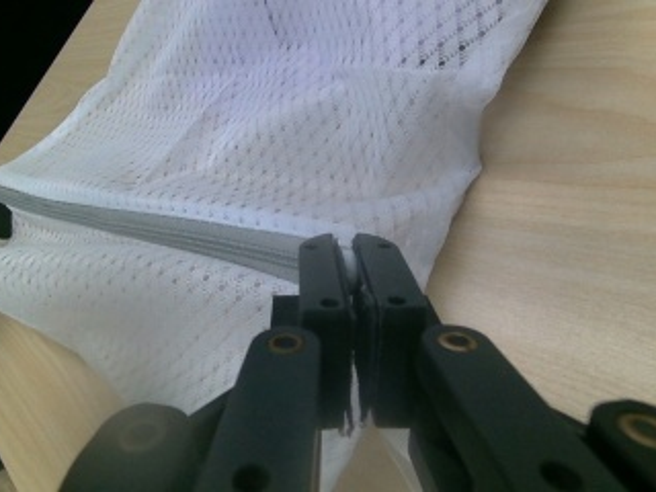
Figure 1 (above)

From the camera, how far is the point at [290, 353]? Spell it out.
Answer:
Seven centimetres.
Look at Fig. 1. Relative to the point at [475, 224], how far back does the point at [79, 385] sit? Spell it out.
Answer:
Eight centimetres.
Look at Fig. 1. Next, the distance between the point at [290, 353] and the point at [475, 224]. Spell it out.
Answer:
Eleven centimetres.
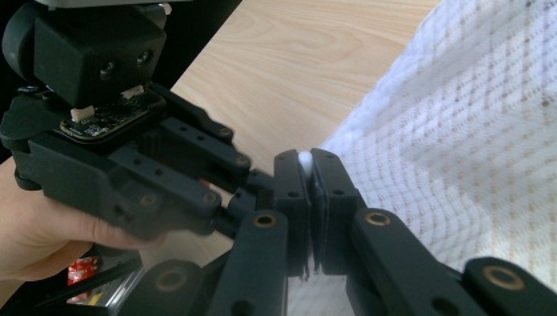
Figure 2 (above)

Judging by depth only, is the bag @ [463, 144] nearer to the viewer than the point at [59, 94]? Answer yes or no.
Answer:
No.
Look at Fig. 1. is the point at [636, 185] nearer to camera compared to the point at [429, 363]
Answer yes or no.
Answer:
No.
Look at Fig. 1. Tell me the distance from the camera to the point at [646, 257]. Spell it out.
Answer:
Thirteen centimetres.
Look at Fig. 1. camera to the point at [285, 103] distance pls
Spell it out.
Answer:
Twenty-one centimetres.
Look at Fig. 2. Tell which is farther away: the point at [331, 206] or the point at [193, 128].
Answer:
The point at [193, 128].
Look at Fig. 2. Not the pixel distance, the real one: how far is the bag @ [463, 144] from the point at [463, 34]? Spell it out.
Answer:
Five centimetres.
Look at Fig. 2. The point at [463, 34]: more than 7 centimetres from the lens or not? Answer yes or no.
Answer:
Yes.
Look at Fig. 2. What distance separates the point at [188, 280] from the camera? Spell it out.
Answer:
Seven centimetres.
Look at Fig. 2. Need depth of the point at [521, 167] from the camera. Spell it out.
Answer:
Twelve centimetres.
